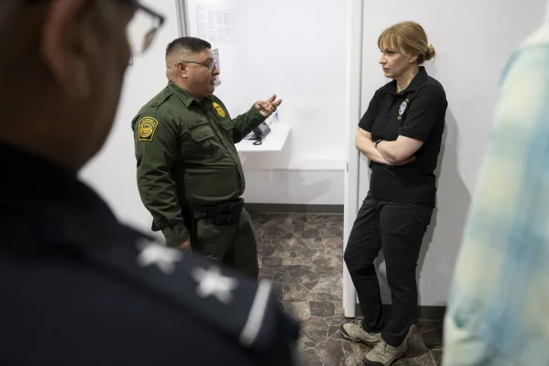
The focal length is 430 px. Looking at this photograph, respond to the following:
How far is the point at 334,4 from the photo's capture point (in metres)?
3.52

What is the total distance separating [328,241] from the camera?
11.6 feet

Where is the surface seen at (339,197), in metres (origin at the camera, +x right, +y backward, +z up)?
(0.61, -3.99, -0.14)

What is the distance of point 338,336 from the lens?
2365mm

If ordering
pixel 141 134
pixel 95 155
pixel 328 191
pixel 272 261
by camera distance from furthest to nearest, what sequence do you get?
pixel 328 191 > pixel 272 261 > pixel 141 134 > pixel 95 155

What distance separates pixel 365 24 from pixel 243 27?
1.91 metres

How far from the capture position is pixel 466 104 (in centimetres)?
202

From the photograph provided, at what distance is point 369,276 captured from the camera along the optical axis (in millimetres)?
2181

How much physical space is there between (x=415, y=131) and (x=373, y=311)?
3.30 feet

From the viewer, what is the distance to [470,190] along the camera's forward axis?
215cm

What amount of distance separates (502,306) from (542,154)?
184 mm

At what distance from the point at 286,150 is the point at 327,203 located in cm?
64

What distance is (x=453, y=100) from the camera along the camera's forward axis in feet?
6.65

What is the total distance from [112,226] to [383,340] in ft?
6.74

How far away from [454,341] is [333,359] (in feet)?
5.91

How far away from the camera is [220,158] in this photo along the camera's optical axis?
2.02m

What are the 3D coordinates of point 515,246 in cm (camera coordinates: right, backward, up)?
(28, -50, -8)

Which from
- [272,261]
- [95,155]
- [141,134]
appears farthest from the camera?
[272,261]

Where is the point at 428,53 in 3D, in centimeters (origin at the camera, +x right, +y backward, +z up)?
(68, -186, 57)

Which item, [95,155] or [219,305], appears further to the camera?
[95,155]

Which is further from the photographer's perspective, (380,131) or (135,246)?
(380,131)

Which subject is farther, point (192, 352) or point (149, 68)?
point (149, 68)

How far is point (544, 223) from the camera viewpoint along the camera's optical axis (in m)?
0.48
